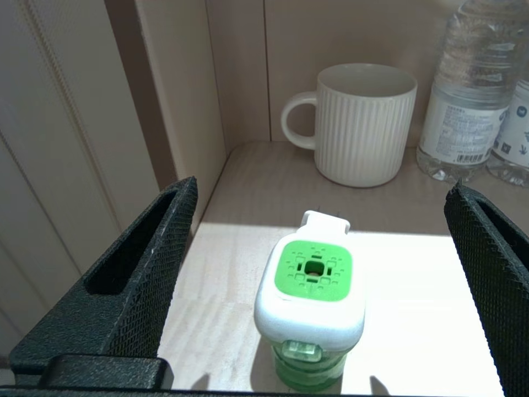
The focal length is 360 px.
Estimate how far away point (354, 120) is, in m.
0.322
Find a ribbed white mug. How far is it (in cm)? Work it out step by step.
Location: (362, 124)
Edge pixels: (283, 108), (407, 135)
Size in pixels = √((407 - 283)² + (135 - 108)²) = 127 px
Actual size ≈ 12.3 cm
Distance = focal length · actual size / size in pixels = 360 · 12.3 / 127 = 34.9 cm
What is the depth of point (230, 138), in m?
0.420
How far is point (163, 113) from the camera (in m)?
0.264
